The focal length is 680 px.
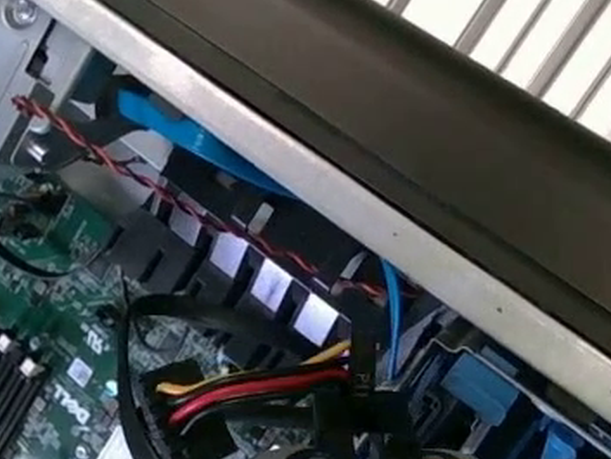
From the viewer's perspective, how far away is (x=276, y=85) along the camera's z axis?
0.17 meters

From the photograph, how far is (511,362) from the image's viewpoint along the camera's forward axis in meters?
0.17

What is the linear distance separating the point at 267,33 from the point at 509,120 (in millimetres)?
61

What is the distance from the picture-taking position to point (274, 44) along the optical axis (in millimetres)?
165

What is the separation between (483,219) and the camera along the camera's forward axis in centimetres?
14.8

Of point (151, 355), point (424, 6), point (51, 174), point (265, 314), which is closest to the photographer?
point (265, 314)

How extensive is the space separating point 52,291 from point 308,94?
26.4 cm

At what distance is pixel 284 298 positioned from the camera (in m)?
0.24

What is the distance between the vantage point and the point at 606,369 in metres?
0.14

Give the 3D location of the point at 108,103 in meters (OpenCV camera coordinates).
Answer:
(-0.062, -0.040, 0.214)

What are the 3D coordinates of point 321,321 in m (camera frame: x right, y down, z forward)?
(0.005, 0.032, 0.237)

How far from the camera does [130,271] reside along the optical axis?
0.882 ft

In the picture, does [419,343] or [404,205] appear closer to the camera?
[404,205]

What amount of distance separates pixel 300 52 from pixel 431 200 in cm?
4.7

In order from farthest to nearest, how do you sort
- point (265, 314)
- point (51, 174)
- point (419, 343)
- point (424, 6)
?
point (51, 174)
point (424, 6)
point (265, 314)
point (419, 343)

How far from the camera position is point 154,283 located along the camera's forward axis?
264 mm

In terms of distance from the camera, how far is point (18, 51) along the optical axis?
281mm

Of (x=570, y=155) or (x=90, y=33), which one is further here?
(x=90, y=33)

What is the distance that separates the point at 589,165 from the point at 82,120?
151 millimetres

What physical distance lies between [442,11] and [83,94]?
0.19m

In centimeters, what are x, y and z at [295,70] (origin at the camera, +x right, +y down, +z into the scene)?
(-0.2, -3.8, 16.3)

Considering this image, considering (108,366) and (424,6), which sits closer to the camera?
(424,6)
